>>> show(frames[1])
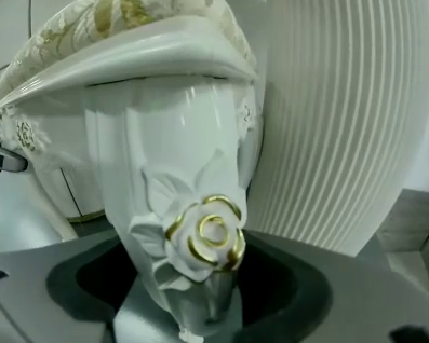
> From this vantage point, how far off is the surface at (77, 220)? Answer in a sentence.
It's 402 mm away.
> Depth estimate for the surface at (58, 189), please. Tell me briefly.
335 mm, roughly.
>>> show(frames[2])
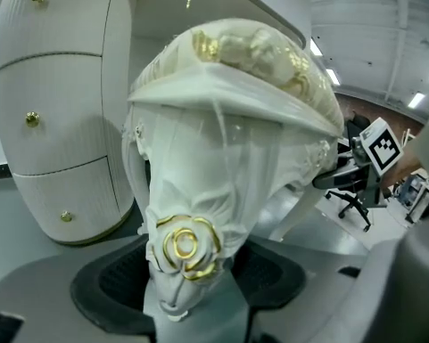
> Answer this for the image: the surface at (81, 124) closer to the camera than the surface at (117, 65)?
Yes.
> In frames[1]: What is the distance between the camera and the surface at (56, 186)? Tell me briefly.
Looks like 332 mm.
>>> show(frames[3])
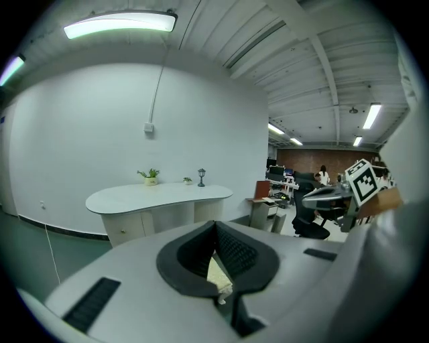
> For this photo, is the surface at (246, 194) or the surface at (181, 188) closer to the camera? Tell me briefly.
The surface at (181, 188).
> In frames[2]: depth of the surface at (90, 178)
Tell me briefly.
Maybe 256 mm.
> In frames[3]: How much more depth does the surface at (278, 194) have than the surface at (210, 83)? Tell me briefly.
About 2255 mm further away.
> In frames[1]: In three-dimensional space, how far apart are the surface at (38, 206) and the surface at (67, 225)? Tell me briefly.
Around 81 mm.
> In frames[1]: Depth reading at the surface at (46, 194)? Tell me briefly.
Depth: 225 mm.
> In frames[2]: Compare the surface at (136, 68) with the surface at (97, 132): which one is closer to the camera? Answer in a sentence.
The surface at (97, 132) is closer.
